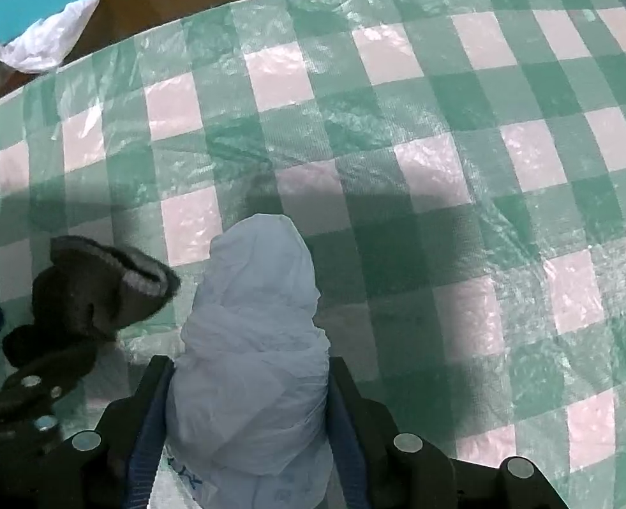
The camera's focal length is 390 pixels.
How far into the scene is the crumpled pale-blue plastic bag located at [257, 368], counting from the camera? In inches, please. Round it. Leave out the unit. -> 4
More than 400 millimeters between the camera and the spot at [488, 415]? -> No
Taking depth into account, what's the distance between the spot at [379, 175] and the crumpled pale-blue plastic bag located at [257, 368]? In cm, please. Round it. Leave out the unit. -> 12
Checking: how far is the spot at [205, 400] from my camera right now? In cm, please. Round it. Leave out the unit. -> 9
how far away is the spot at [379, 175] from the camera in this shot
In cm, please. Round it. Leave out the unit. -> 18
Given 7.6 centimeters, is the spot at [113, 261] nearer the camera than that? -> No
